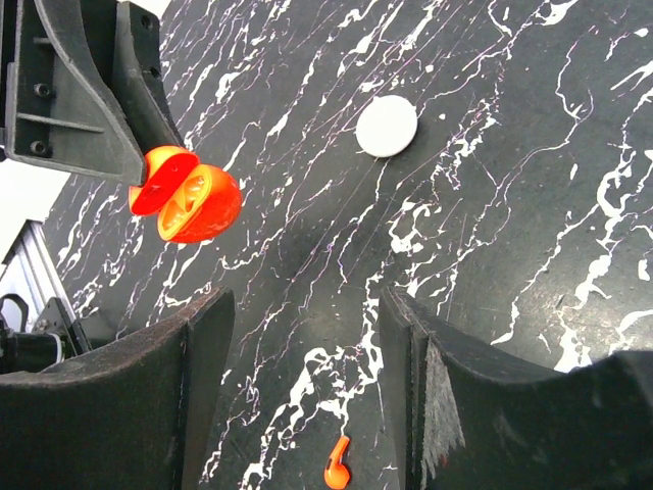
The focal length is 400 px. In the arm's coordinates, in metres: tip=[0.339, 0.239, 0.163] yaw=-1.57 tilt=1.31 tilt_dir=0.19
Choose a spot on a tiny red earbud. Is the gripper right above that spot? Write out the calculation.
Tiny red earbud: at (337, 474)
Where the gripper would land: (434, 340)
Error right in the picture ≈ -0.073 m
Error up in the picture ≈ -0.082 m
Picture right, in the arm's axes = (cos(yaw), sin(yaw)) = (cos(-1.57), sin(-1.57)) = (0.001, -1.000)
Picture up, in the arm's axes = (-sin(yaw), cos(yaw)) = (1.000, 0.001)
Move = error right × picture right + error up × picture up = -0.073 × (0.001, -1.000) + (-0.082) × (1.000, 0.001) = (-0.082, 0.073) m
Target = tip + move = (0.339, 0.239) + (-0.082, 0.073) = (0.257, 0.312) m
Length of the move = √((-0.082)² + 0.073²) = 0.110 m
Lined up (within 0.02 m)? 0.110 ≥ 0.02, so no
